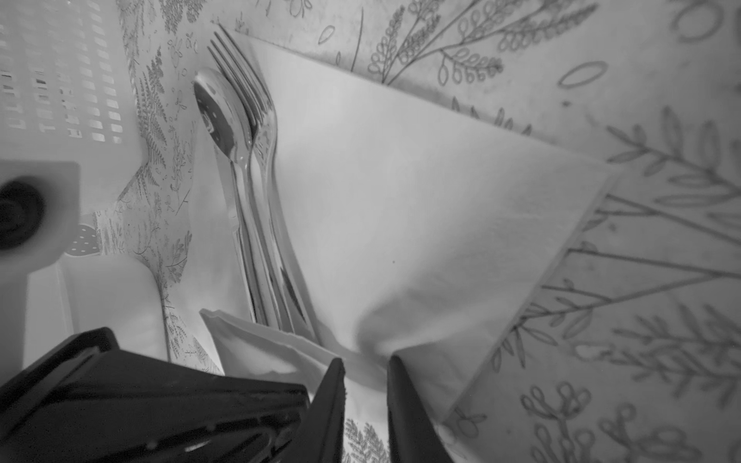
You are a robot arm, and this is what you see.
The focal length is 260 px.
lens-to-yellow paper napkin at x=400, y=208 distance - 0.08 meters
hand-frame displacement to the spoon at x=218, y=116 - 0.07 meters left; 0.07 meters up; 0.08 meters forward
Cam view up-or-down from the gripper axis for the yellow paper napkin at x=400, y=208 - up
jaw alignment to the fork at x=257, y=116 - 0.05 meters left; 0.07 meters up
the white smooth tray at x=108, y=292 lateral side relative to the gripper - left
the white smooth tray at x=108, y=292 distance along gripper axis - 0.13 meters
